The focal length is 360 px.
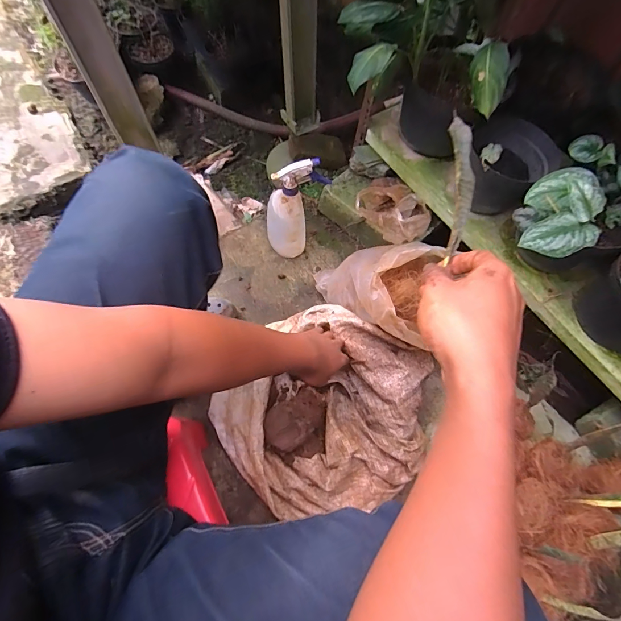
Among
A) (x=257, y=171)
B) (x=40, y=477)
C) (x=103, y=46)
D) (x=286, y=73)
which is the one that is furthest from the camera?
(x=257, y=171)

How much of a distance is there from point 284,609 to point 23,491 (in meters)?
0.242

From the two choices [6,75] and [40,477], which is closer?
[40,477]

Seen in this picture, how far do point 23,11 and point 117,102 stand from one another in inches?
32.51

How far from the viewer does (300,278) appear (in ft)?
2.785

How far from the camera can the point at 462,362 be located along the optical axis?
229 millimetres

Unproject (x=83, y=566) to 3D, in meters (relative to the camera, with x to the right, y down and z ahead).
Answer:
(-0.206, 0.232, 0.325)

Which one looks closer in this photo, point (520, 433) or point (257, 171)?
point (520, 433)

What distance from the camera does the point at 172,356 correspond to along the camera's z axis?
30.3cm

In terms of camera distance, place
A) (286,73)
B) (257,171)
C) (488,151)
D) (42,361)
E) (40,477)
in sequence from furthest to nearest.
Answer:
1. (257,171)
2. (286,73)
3. (488,151)
4. (40,477)
5. (42,361)

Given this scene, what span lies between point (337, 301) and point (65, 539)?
1.748ft

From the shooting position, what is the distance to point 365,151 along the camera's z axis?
86.3 centimetres

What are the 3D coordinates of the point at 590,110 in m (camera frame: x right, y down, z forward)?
(0.597, -0.427, 0.767)

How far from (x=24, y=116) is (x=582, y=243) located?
137.3 cm

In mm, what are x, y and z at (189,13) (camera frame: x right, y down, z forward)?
(-400, -976, 1182)

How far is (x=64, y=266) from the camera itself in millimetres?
325

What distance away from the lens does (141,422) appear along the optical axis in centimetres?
42.9

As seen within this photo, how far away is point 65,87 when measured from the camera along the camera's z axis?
3.512 feet

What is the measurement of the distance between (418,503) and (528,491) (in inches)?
21.61

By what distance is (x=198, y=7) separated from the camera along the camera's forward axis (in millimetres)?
1158

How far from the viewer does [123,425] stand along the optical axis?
41.0 cm

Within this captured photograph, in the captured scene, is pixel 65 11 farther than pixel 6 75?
No

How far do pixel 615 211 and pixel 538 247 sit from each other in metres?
0.257
